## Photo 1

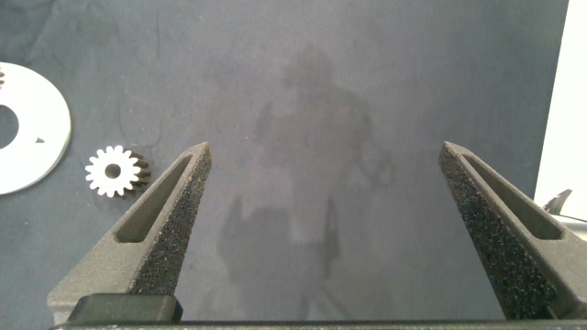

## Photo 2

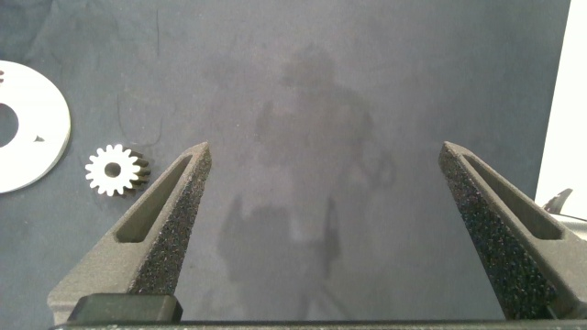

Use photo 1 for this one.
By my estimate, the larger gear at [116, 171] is 30.6 centimeters from the camera.
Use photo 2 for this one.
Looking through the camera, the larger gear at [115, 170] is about 30.4 centimeters away.
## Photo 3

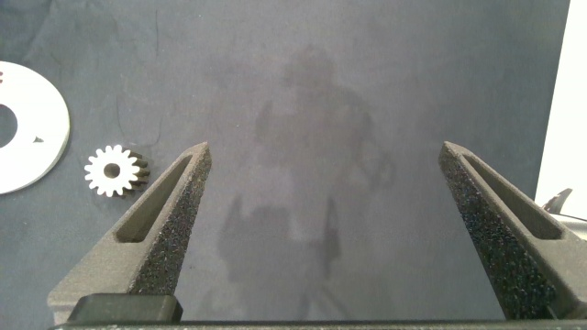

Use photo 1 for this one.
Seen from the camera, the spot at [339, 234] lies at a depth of 33.9 centimeters.
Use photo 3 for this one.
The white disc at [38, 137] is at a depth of 30.4 centimeters.
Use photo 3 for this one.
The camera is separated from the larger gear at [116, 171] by 30.6 centimeters.
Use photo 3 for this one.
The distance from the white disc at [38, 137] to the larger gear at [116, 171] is 8.7 centimeters.
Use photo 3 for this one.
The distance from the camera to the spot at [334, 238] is 33.7 centimeters.
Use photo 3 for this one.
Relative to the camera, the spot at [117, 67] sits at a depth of 33.2 centimeters.
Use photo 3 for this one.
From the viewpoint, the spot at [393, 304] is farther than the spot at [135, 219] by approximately 25.2 centimeters.
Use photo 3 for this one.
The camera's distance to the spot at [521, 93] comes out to 38.5 centimeters.
